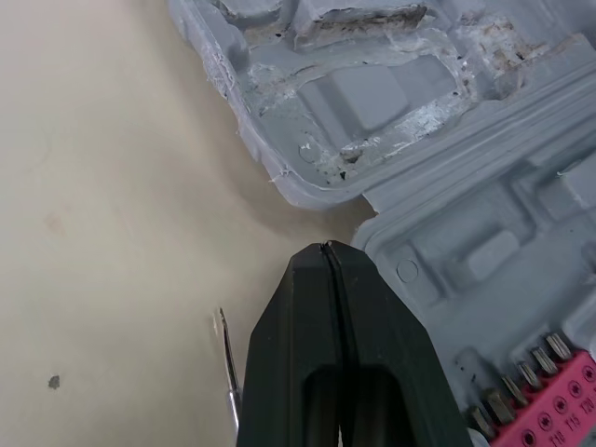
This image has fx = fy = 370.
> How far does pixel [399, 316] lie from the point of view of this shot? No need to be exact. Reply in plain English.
Looks like 66 millimetres.
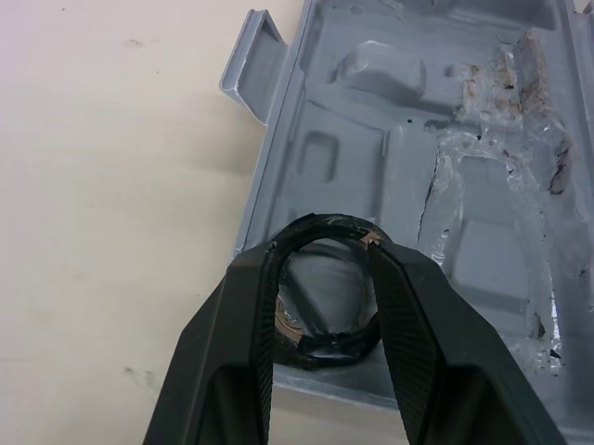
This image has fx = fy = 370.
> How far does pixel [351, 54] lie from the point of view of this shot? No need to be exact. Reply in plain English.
Looks like 153 millimetres.
